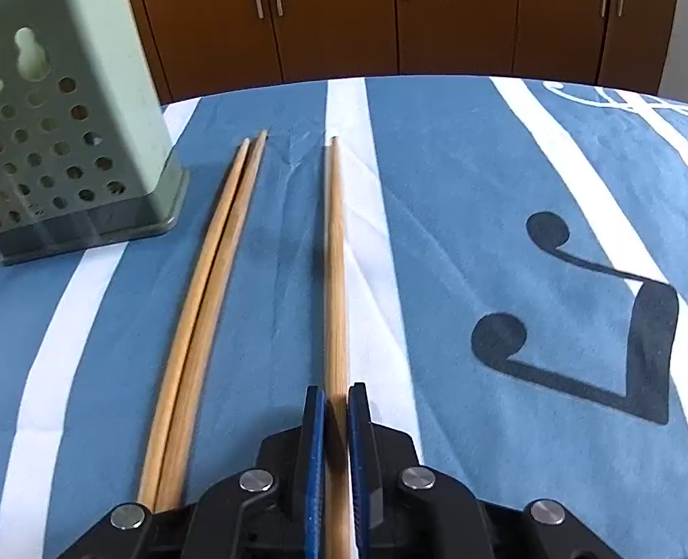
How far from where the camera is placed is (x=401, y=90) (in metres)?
0.29

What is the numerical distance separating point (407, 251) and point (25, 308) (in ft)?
0.65

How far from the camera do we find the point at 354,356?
0.475 ft

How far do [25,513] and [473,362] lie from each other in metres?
0.18

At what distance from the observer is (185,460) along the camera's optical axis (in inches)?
4.72

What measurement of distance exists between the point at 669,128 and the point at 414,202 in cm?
26.6

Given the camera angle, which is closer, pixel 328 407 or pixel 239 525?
pixel 239 525

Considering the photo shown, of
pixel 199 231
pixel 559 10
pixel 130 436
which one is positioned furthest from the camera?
pixel 559 10

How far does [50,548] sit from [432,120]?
30.1 cm

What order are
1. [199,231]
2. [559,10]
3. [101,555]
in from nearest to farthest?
[101,555] → [199,231] → [559,10]

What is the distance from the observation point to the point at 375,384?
5.38 inches

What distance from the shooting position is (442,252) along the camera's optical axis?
17.5cm

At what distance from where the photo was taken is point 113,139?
0.16 metres

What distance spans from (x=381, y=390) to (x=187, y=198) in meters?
0.15

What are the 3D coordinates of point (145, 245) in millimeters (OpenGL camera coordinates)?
(-100, 18, -195)

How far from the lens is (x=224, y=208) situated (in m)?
0.20

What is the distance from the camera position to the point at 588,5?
3.452 ft

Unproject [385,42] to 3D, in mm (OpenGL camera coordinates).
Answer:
(137, 766, -1191)

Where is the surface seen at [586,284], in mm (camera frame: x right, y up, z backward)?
(104, -1, -158)

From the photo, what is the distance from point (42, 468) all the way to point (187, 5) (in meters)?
1.33

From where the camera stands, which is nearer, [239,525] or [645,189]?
[239,525]

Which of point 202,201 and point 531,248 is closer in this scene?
point 531,248

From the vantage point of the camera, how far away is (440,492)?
2.85 inches
